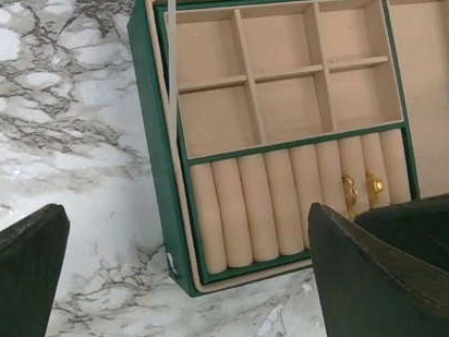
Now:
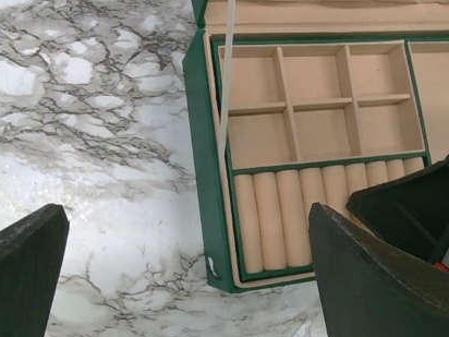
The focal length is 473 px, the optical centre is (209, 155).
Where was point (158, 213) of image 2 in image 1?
[110, 203]
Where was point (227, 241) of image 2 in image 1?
[185, 240]
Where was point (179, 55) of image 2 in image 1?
[122, 18]
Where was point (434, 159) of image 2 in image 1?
[413, 130]
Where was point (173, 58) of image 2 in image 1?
[116, 22]
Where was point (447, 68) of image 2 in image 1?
[428, 20]
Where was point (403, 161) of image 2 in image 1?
[380, 135]
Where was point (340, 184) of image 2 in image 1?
[311, 166]
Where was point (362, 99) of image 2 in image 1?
[334, 66]
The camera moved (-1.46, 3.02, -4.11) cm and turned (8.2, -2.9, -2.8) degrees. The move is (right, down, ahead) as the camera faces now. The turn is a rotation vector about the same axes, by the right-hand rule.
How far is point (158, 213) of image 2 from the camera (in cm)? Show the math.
In image 1: (110, 203)
Lens distortion: small
Without the rotation = (110, 203) rotated by (-8.2, 2.9, 2.8) degrees = (129, 268)
Disparity in y = 268 - 213 = 55 px
Pixels from centre = 268 - 155 = 113 px
Depth = (focal length * move down - pixels from centre * move ahead) / disparity = (473 * 3.02 - 113 * (-4.11)) / 55 = (1428.46 - (-464.43)) / 55 = 1892.89 / 55 = 34.4 cm
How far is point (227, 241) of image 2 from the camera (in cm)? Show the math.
In image 1: (185, 240)
Lens distortion: small
Without the rotation = (185, 240) rotated by (-8.2, 2.9, 2.8) degrees = (203, 311)
Disparity in y = 311 - 241 = 70 px
Pixels from centre = 311 - 155 = 156 px
Depth = (focal length * move down - pixels from centre * move ahead) / disparity = (473 * 3.02 - 156 * (-4.11)) / 70 = (1428.46 - (-641.16)) / 70 = 2069.62 / 70 = 29.6 cm
